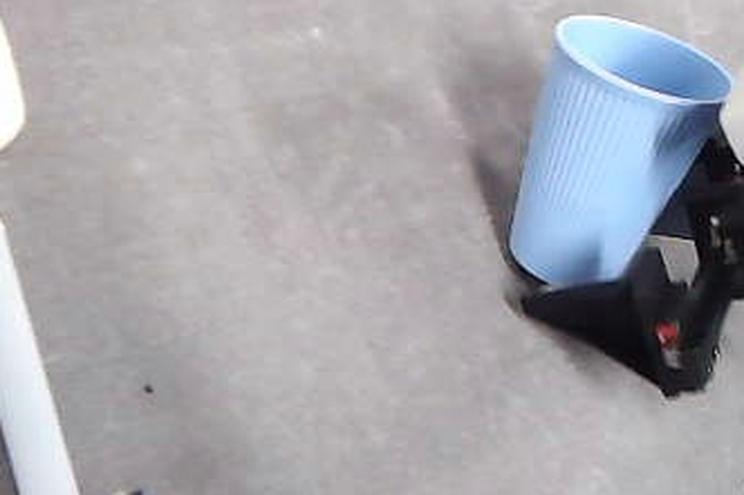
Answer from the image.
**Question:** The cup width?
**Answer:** 7.0 cm

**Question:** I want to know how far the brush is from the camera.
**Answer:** Close to 37.0 cm.

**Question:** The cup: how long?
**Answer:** Around 12.2 cm long.

